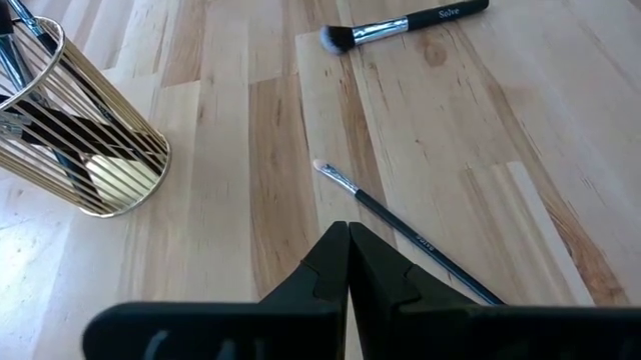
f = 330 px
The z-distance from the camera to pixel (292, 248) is 19.5 centimeters.
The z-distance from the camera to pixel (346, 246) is 8.5 centimeters.
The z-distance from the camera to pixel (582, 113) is 20.8 centimeters.
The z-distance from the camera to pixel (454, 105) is 22.7 centimeters.
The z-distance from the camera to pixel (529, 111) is 21.5 centimeters.
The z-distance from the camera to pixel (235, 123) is 25.1 centimeters.
